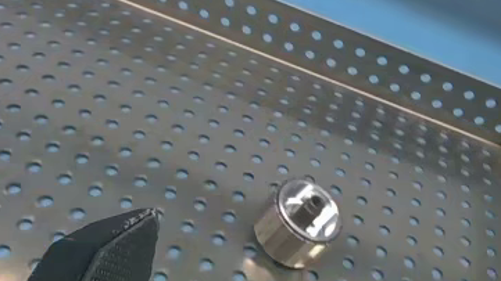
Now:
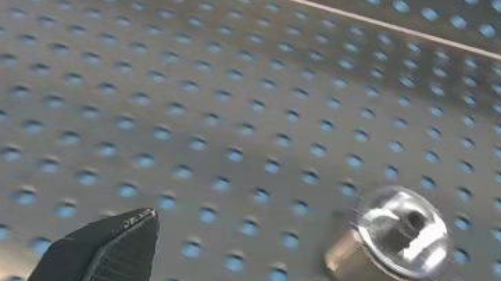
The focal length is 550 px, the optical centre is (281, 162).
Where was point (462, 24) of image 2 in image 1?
[376, 80]
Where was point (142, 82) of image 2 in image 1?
[126, 97]
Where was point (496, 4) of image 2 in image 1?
[401, 69]
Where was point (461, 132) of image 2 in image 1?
[366, 158]
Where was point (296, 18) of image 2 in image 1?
[249, 63]
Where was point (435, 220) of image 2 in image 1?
[330, 203]
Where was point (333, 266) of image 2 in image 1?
[259, 235]
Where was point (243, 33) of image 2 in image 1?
[207, 70]
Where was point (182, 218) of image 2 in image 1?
[151, 194]
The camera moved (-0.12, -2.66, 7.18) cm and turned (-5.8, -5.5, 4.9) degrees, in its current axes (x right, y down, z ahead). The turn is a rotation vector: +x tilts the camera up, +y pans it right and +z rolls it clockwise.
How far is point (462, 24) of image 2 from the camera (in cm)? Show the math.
Same point in image 1: (376, 80)
Lens distortion: small
With the camera's turn undone = (376, 80) rotated by (5.8, 5.5, -4.9) degrees = (424, 9)
Disparity in x = 424 - 462 = -38 px
Pixels from centre = 424 - 281 = 143 px
Depth = (focal length * move right - pixels from centre * move ahead) / disparity = (550 * (-0.12) - 143 * 7.18) / (-38) = (-66 - 1026.74) / (-38) = -1092.74 / (-38) = 28.8 cm
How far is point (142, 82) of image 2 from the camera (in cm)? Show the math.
Same point in image 1: (126, 97)
Lens distortion: small
With the camera's turn undone = (126, 97) rotated by (5.8, 5.5, -4.9) degrees = (172, 53)
Disparity in x = 172 - 142 = 30 px
Pixels from centre = 172 - 281 = -109 px
Depth = (focal length * move right - pixels from centre * move ahead) / disparity = (550 * (-0.12) - (-109) * 7.18) / 30 = (-66 - (-782.62)) / 30 = 716.62 / 30 = 23.9 cm
